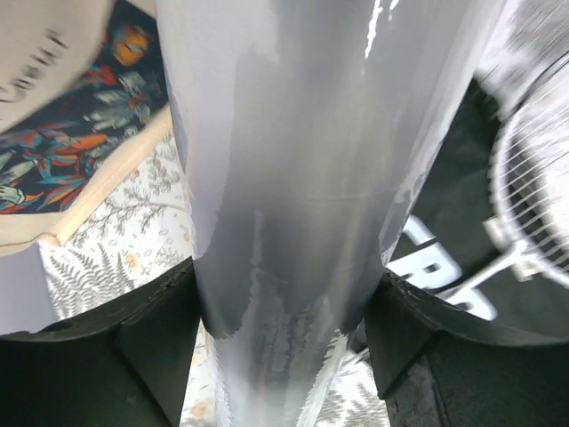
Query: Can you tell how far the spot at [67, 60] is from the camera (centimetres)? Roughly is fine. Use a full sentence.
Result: The camera sees the spot at [67, 60] at a depth of 19 centimetres.
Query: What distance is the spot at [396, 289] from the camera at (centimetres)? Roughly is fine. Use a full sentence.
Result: The spot at [396, 289] lies at roughly 10 centimetres from the camera.
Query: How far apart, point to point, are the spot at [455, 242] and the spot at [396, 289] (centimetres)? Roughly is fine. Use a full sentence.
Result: A string stretched from the spot at [455, 242] to the spot at [396, 289] would measure 22 centimetres.
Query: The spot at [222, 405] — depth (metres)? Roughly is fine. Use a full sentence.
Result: The estimated depth of the spot at [222, 405] from the camera is 0.16 metres.
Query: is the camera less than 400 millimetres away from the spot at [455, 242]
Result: yes
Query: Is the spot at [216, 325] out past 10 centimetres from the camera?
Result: yes
